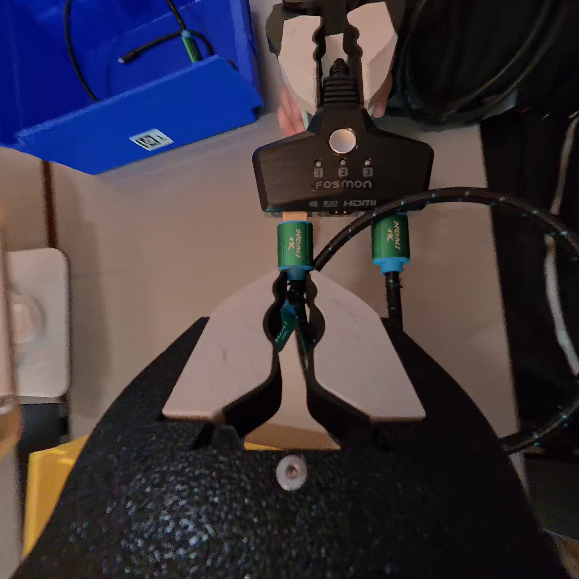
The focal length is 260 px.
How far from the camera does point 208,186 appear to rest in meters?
0.348

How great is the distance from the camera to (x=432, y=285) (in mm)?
278

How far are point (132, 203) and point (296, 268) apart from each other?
0.350 m

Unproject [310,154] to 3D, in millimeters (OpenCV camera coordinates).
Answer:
(11, -72, 140)

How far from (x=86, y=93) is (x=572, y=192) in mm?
645

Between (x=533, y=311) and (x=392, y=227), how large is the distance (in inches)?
11.45

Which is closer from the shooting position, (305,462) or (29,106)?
(305,462)

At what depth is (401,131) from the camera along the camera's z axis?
291mm

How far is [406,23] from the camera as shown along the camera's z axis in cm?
20.2

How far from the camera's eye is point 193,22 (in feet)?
1.172

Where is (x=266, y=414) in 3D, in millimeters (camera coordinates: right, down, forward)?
(-7, 36, 72)

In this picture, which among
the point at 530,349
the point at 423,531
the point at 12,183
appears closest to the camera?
the point at 423,531

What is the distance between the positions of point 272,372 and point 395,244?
0.317ft

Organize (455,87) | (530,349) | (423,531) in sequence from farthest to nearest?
(530,349) → (455,87) → (423,531)

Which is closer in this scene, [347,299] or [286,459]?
[286,459]

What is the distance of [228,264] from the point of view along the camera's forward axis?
337 mm

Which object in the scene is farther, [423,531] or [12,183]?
[12,183]

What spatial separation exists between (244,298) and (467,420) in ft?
0.263

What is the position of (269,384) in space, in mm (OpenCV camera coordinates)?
(-5, 26, 70)

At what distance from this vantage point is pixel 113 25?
372mm

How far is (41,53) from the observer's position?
0.357 meters

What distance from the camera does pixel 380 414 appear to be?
0.062m

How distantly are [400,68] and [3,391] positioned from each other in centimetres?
49.8
